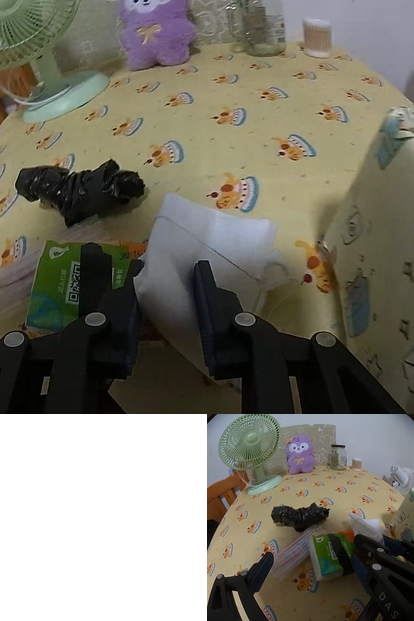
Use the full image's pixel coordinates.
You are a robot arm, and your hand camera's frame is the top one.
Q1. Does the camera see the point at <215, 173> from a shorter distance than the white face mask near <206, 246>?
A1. No.

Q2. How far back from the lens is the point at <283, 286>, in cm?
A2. 14.5 cm.

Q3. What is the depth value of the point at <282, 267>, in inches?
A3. 6.0 in.

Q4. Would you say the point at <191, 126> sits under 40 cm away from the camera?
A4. Yes.

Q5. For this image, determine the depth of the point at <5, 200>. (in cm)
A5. 22.9 cm.

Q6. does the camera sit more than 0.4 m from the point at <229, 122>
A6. No.

